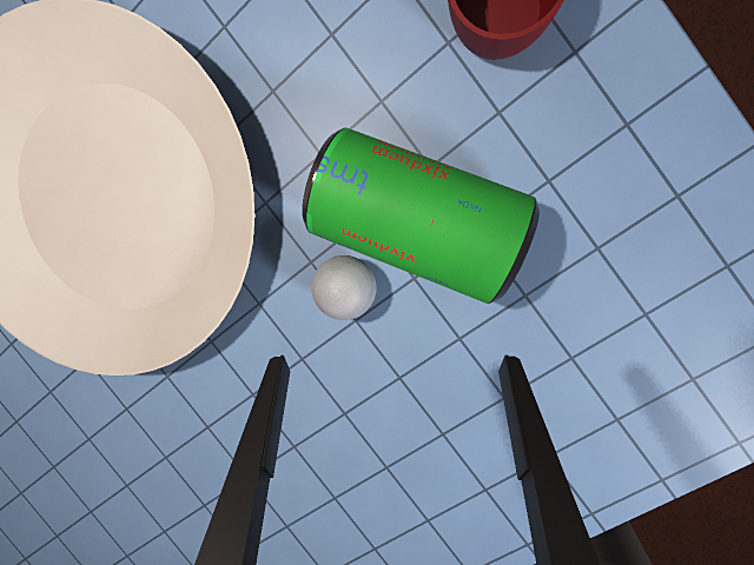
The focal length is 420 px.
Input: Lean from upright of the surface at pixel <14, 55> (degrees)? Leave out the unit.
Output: 58
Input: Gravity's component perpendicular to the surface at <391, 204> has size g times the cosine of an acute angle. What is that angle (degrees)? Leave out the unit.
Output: 5
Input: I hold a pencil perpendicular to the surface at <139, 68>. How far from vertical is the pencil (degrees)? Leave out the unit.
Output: 31
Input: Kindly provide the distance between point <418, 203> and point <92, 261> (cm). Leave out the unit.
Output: 26.8
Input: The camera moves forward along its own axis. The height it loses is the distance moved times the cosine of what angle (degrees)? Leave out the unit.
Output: 15
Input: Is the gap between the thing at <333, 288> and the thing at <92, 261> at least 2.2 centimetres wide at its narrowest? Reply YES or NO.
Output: YES.
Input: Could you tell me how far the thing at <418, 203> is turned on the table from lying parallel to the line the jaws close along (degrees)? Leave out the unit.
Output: 21
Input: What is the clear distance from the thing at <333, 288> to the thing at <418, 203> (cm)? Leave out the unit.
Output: 0.8
